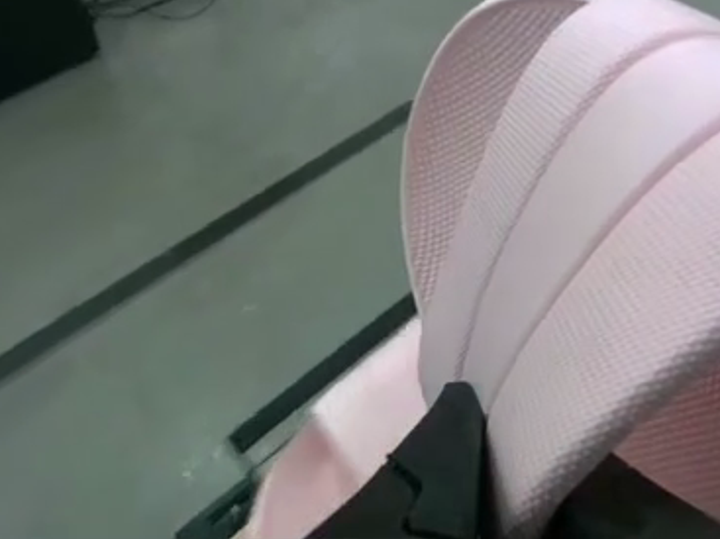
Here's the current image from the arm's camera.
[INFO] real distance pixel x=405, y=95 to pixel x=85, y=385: 1.3 m.
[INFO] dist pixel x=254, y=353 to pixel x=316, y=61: 1.2 m.
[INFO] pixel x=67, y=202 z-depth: 1.9 m.
